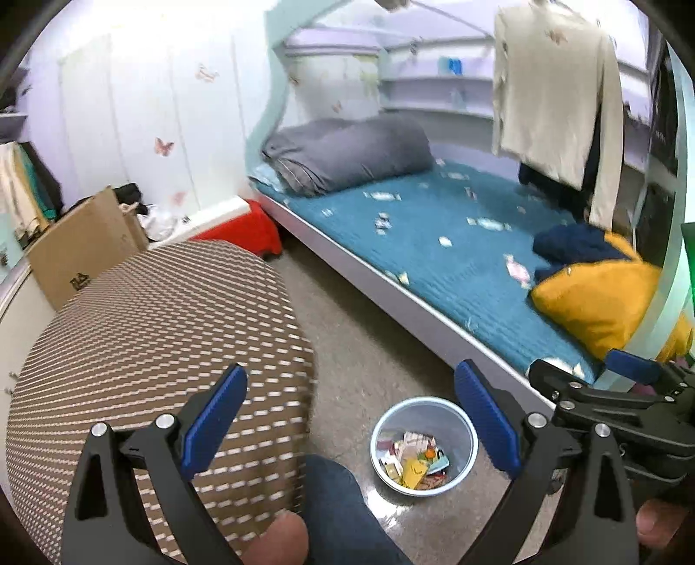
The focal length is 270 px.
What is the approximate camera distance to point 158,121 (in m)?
1.011

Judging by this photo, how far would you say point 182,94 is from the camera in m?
1.005

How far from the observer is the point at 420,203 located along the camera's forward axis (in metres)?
1.067

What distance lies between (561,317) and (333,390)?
2.514 ft

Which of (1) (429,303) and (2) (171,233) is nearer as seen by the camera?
(1) (429,303)

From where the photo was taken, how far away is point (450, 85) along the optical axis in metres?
1.231

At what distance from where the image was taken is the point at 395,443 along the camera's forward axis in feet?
2.276

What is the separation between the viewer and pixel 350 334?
1.121 m

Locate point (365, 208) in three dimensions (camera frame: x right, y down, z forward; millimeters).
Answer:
(65, -334, 1061)

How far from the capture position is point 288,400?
17.3 cm

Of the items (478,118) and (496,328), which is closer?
(496,328)

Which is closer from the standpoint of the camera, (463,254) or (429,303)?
(429,303)

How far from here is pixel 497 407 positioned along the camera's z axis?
7.4cm

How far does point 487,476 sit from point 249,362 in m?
0.827

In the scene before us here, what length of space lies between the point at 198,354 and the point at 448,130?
6.144 ft

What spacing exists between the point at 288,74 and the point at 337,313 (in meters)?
1.549

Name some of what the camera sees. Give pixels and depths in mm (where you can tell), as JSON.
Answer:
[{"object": "brown woven chair seat", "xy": [152, 348], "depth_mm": 201}, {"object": "pale blue waste bin", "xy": [424, 443], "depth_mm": 673}, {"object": "yellow cushion", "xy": [595, 300]}, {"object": "teal mattress", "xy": [435, 244], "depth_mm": 806}]

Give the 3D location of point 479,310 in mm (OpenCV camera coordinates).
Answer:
(299, 45, 568)
